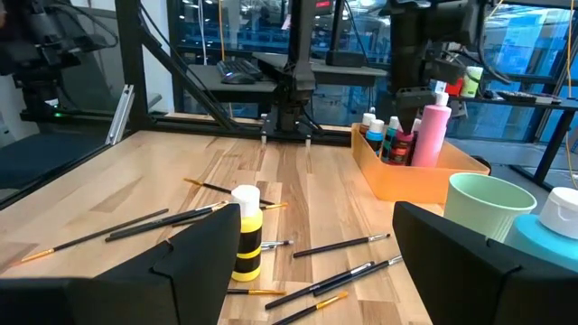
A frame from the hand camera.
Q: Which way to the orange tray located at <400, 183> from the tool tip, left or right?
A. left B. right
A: B
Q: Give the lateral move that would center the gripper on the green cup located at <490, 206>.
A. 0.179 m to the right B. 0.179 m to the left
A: A
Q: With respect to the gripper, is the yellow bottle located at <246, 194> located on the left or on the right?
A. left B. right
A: A
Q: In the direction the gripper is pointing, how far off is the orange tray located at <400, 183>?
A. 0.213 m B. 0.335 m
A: B
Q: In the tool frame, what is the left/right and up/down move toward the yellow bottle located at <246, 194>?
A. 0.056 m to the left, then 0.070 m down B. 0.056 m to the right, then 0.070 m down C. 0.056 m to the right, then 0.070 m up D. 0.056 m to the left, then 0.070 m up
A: A
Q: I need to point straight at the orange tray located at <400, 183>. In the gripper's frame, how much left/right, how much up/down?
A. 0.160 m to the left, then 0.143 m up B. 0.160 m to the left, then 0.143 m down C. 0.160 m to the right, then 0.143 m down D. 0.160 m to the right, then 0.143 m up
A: C
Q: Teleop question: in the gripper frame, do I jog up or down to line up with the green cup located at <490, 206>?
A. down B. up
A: A
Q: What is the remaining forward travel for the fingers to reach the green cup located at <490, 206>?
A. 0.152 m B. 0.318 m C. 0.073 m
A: A
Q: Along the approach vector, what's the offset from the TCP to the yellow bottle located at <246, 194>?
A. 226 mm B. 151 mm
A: B
